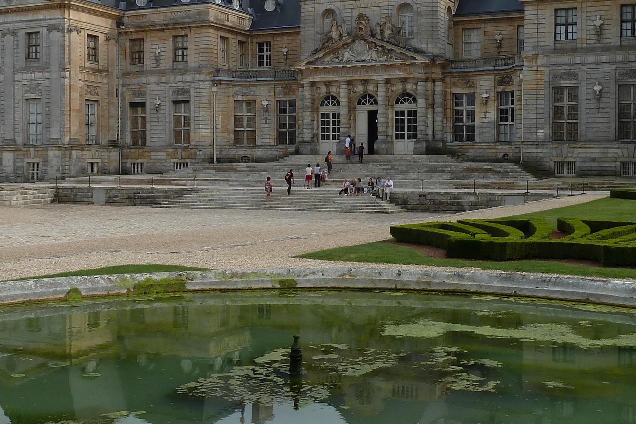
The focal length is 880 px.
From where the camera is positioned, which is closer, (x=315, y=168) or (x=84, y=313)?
(x=84, y=313)

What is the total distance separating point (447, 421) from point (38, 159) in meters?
52.3

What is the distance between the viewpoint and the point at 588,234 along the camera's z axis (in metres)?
19.1

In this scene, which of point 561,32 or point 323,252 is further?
point 561,32

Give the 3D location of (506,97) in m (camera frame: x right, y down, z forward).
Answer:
(11.07, -6.72, 51.19)

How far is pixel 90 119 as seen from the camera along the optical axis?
58134 mm

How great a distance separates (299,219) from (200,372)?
2122 cm

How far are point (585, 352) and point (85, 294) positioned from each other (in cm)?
790

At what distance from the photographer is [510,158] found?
49.3m

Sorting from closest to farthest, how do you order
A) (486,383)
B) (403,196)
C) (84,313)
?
(486,383)
(84,313)
(403,196)

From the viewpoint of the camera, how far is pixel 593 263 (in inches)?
687

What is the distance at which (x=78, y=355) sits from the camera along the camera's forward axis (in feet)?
35.4

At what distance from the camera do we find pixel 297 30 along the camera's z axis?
58.6m

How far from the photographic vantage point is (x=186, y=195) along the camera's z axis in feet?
133

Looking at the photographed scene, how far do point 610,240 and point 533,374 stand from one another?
31.1ft

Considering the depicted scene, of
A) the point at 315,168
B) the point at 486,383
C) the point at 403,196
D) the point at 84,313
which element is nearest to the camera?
the point at 486,383

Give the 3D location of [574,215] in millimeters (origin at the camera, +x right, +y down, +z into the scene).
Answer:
(7407, 86, 25296)

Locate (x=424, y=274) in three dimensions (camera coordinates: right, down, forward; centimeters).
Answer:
(185, 108, 1531)

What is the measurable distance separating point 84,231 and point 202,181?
65.9ft

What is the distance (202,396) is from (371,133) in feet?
150

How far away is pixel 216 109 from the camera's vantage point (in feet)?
188

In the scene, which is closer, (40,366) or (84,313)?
(40,366)

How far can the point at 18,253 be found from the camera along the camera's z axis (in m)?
19.7
